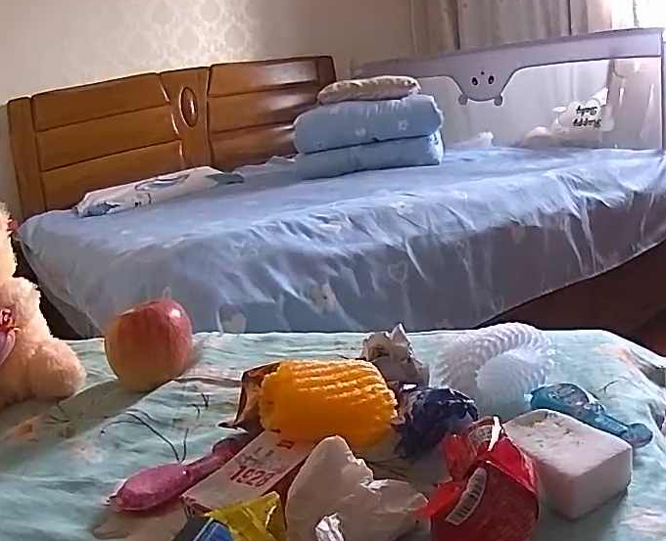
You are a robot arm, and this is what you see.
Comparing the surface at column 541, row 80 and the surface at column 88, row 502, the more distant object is the surface at column 541, row 80.
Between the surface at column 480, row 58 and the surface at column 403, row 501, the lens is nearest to the surface at column 403, row 501.
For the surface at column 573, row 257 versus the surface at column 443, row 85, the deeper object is the surface at column 443, row 85.
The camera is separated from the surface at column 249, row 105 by 2.97 m.
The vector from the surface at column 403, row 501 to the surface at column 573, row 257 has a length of 1.07 m.
